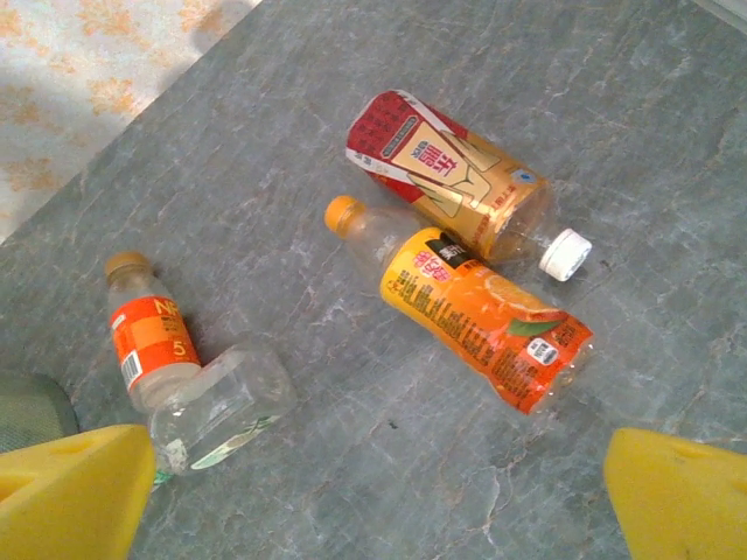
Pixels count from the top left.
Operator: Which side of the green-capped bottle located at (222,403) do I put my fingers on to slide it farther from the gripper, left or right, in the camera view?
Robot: right
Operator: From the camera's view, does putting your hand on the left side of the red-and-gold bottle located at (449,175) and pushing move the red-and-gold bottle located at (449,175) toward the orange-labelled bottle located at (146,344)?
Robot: no
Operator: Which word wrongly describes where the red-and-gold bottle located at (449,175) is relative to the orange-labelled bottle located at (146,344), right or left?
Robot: left
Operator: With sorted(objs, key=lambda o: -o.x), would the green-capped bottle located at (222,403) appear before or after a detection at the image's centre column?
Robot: after
